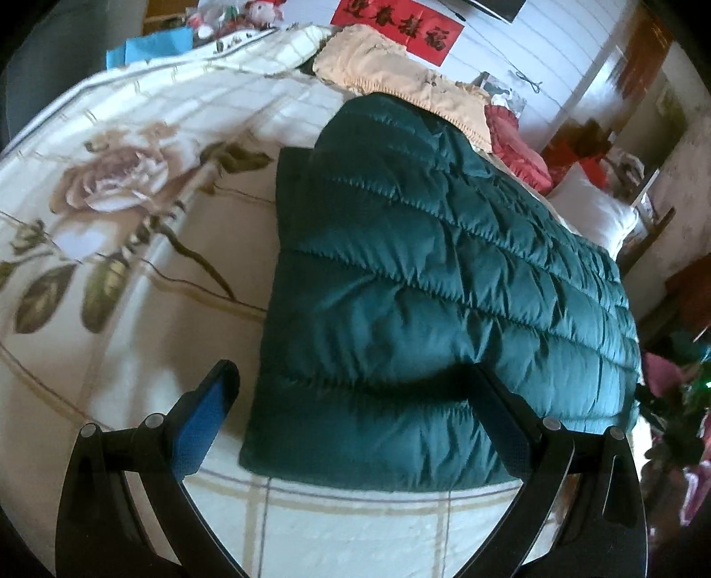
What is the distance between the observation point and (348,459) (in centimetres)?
8.6

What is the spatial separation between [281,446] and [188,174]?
22.9cm

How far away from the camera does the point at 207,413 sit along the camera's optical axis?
7.8 cm

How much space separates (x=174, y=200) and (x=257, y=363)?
146 millimetres

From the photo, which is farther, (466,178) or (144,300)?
(466,178)

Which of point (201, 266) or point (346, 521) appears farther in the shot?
point (201, 266)

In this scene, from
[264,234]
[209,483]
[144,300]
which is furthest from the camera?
[264,234]

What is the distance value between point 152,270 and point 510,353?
0.659 feet

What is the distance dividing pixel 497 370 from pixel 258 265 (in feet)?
0.498

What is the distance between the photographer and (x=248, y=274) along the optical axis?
0.545 ft

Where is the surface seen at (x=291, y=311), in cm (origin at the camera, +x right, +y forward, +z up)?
(-2.2, 9.7, -0.7)

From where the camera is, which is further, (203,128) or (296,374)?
(203,128)

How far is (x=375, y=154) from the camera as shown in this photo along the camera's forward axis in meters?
0.134

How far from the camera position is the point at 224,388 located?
94mm

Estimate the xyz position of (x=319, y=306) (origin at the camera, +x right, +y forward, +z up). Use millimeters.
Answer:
(-11, 97, -5)

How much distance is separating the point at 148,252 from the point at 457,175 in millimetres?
201

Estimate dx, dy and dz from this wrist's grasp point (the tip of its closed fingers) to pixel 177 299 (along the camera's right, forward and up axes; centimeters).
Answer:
(-10.1, 0.7, 3.0)

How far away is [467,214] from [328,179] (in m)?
0.073

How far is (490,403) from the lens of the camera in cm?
8.4

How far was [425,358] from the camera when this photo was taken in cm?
9.9

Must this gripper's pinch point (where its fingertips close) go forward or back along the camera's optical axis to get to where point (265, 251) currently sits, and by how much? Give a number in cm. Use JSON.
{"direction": "forward", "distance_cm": 5.0}

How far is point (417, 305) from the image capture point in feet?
0.346

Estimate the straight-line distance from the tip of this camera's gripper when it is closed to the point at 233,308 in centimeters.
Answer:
7.6

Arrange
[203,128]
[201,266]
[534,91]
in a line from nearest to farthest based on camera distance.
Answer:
[201,266] < [203,128] < [534,91]

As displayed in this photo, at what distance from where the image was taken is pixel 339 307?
0.098 meters

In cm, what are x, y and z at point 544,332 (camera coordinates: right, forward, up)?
(10.2, 11.8, -2.2)

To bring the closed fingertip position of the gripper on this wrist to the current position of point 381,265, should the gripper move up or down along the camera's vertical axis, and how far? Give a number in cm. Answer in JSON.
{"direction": "up", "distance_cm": 4.5}
